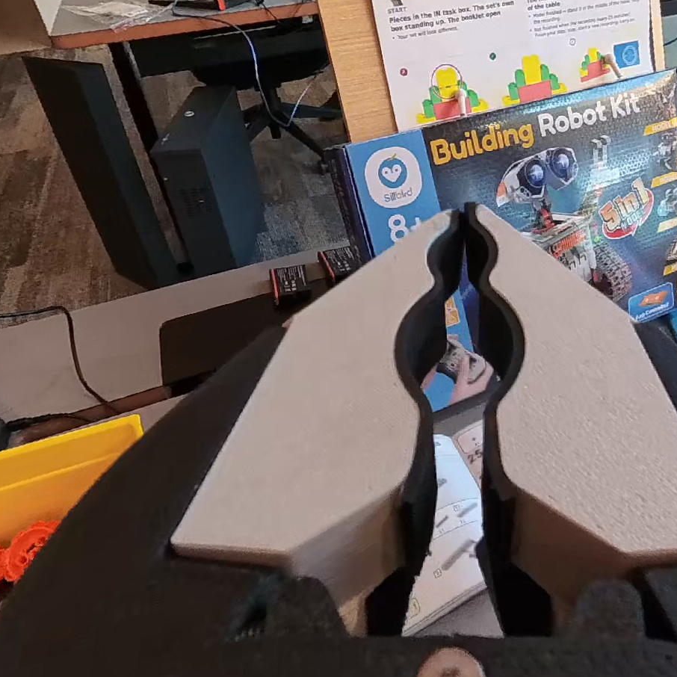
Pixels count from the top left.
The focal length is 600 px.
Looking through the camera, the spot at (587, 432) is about 74mm away.
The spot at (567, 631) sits 57mm from the camera.
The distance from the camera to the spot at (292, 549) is 70mm.
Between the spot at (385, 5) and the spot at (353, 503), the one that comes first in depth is the spot at (353, 503).
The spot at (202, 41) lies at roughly 1597mm from the camera.
